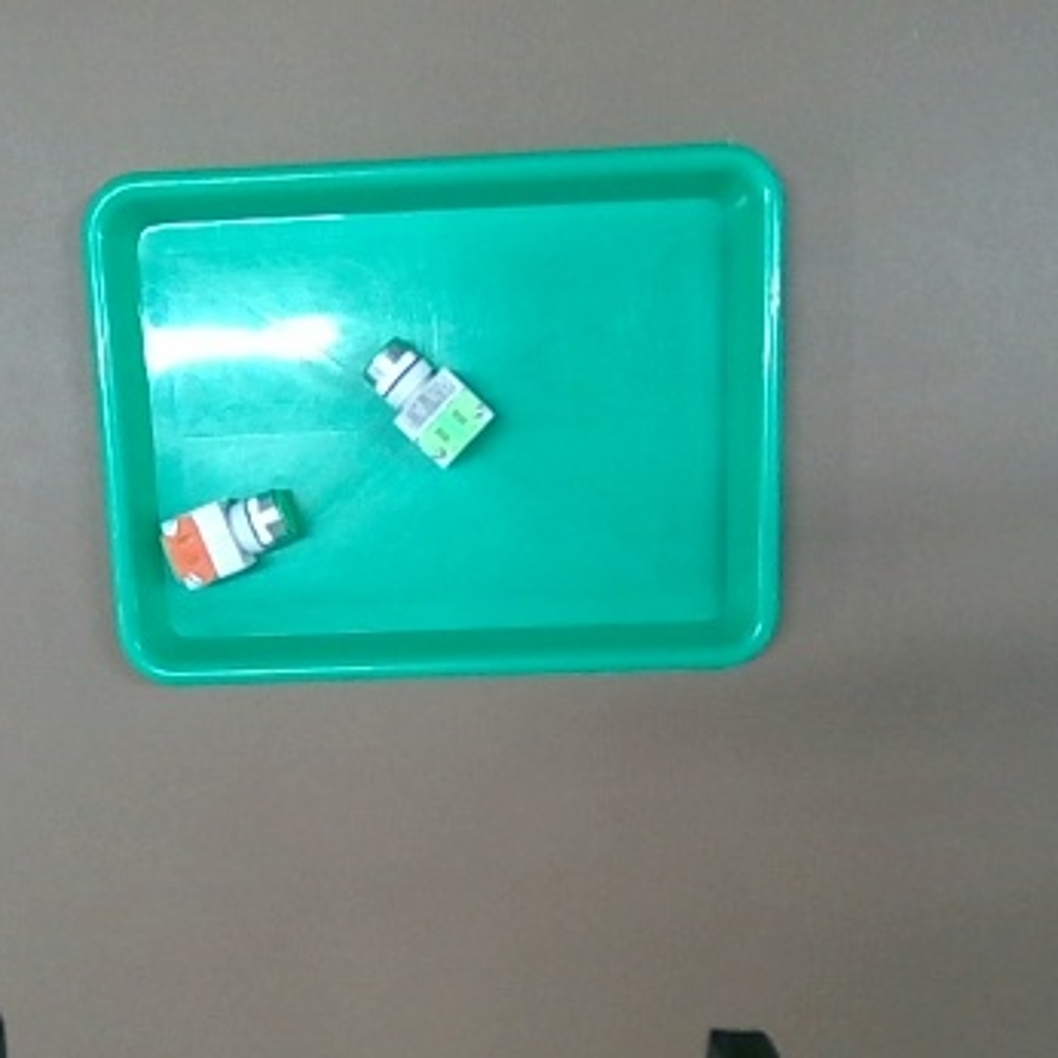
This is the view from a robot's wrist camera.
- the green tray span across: 335 millimeters
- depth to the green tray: 593 millimeters
